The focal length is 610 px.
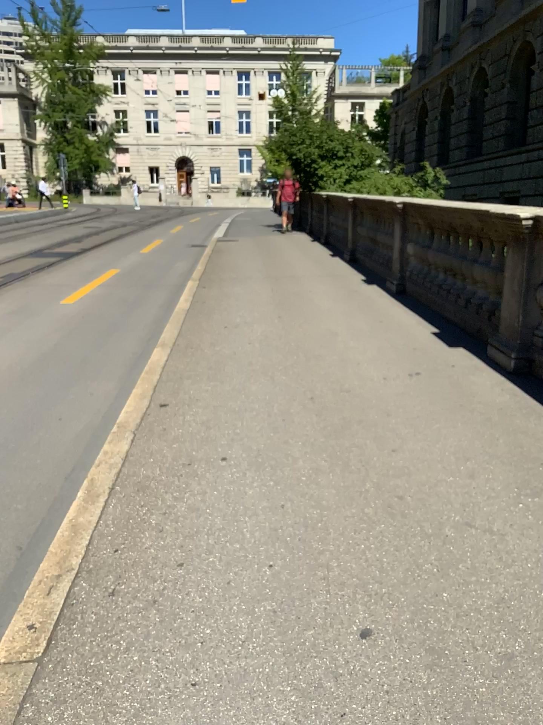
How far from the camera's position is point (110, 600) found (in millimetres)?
2051

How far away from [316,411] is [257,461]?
2.46 ft

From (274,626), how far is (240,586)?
23 cm

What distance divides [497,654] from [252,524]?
1049 millimetres

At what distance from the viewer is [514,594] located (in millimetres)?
2010

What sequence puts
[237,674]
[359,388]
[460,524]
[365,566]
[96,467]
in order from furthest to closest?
[359,388] → [96,467] → [460,524] → [365,566] → [237,674]

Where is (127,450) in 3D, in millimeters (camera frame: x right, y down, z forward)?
(-765, 473, 3197)

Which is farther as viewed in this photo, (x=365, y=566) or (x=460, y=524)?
(x=460, y=524)

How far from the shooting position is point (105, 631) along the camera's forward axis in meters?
1.91

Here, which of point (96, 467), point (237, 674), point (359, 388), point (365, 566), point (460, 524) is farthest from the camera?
point (359, 388)

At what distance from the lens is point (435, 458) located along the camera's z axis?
9.82 feet

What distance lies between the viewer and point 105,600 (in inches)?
80.8

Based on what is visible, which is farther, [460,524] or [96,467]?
[96,467]

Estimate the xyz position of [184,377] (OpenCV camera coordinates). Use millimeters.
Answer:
(-631, 116, 4316)

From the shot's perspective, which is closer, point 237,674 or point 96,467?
point 237,674

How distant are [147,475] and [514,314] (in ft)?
9.47

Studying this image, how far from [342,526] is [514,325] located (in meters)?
2.55

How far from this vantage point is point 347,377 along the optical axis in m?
4.25

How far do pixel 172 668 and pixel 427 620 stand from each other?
79 centimetres

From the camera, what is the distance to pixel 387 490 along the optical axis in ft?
8.92

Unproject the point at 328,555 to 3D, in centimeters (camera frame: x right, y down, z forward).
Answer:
(21, 73, 227)

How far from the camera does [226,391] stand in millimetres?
4020

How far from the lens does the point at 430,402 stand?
376cm
